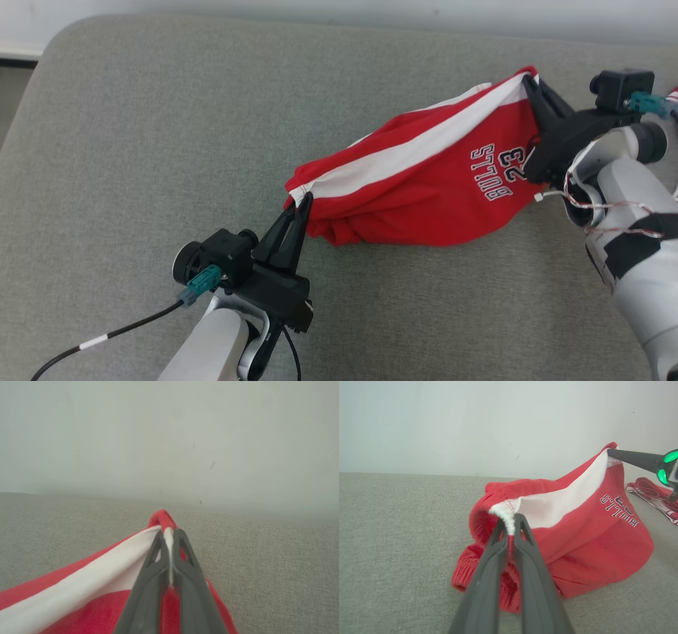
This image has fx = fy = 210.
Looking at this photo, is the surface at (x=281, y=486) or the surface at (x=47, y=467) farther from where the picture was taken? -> surface at (x=47, y=467)
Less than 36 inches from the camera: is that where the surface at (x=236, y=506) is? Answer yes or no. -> yes
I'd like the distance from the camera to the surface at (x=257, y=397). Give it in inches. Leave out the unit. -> 11.8
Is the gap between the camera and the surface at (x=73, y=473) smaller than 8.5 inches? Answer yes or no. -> no
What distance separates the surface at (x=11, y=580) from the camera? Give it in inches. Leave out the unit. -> 8.8
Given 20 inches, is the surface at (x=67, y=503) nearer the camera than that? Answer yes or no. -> yes
